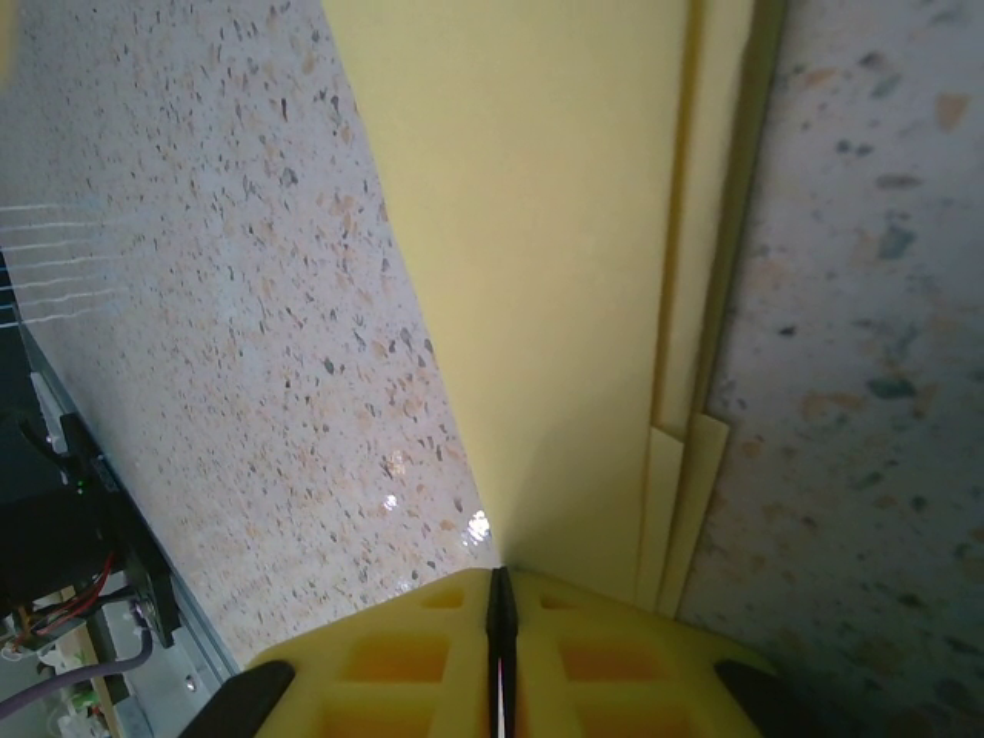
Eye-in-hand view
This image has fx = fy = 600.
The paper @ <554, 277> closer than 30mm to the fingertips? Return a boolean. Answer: false
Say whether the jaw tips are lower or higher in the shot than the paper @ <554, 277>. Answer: lower
